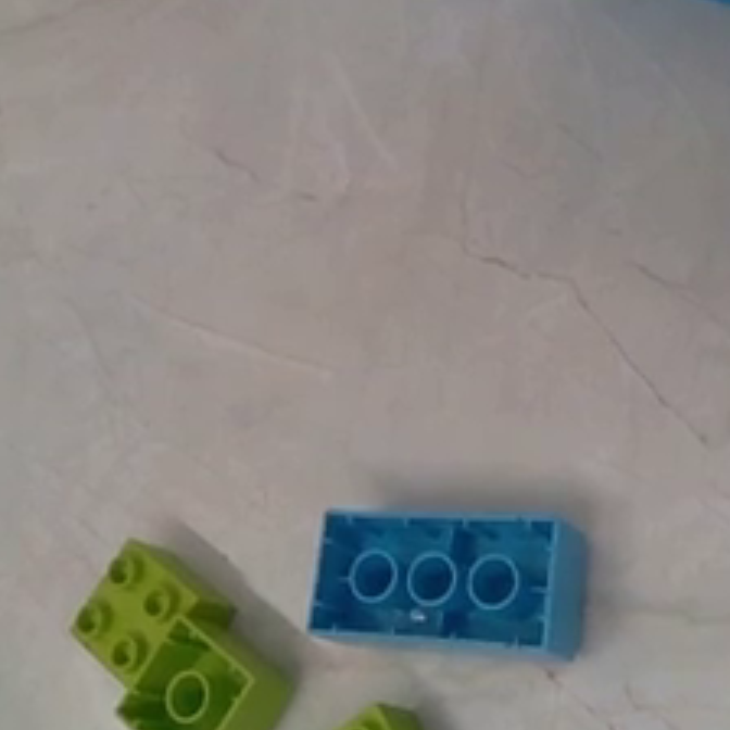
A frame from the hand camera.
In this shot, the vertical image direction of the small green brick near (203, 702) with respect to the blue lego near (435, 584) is down.
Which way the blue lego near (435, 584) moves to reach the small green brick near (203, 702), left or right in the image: left.
